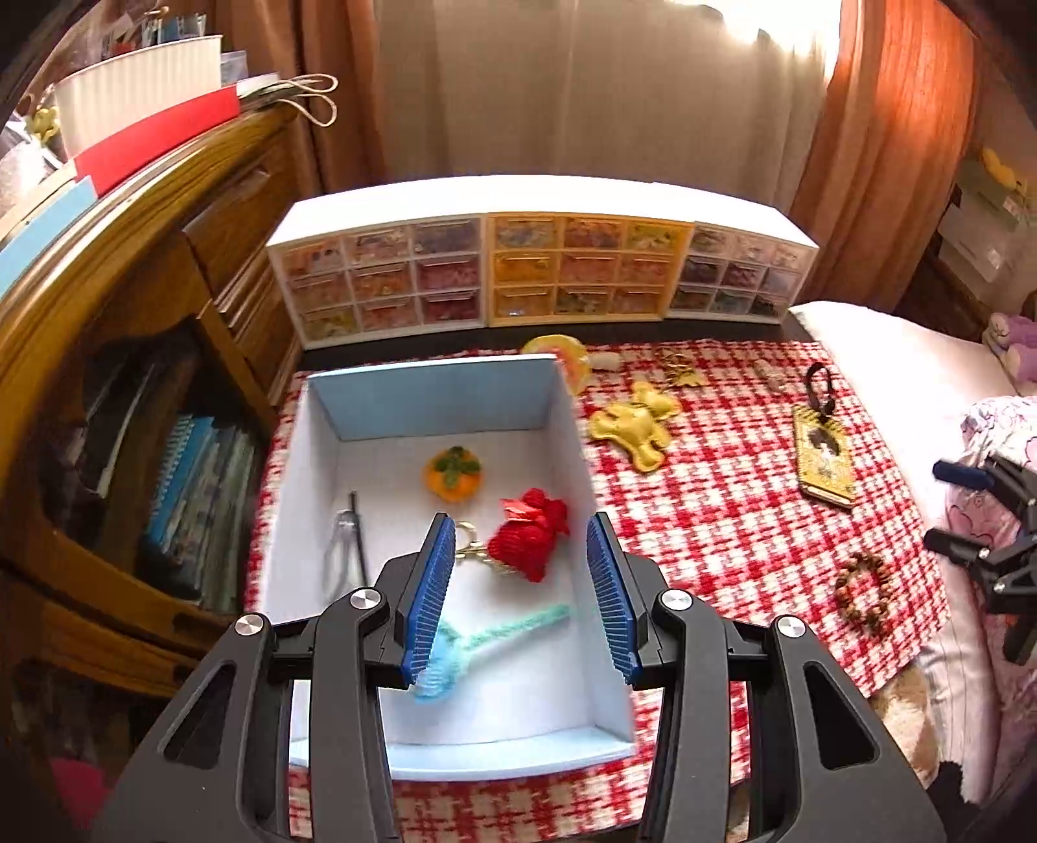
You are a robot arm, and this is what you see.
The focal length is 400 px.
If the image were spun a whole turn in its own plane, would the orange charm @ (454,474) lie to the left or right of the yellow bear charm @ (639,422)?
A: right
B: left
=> B: left
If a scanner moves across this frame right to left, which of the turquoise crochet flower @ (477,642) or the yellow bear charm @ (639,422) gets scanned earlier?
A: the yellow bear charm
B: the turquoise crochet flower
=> A: the yellow bear charm
